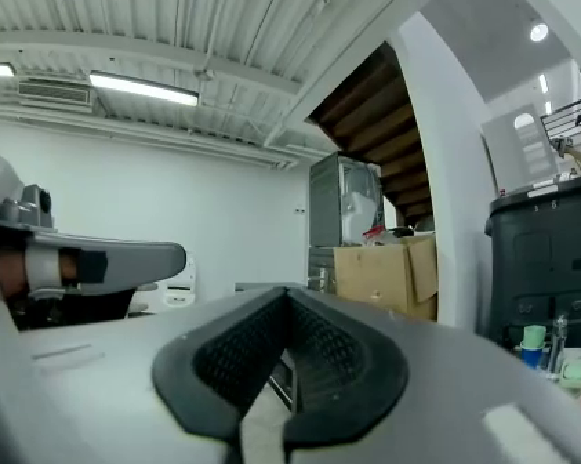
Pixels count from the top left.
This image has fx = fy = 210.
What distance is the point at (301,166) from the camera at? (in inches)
Around 148.4 inches.
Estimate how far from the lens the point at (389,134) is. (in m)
Around 1.988 metres.
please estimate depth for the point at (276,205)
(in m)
Around 3.465 metres.
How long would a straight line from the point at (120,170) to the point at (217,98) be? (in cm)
Around 176.3 centimetres.
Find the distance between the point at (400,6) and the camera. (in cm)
Around 75.1 centimetres.
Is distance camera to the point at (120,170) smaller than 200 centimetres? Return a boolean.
False
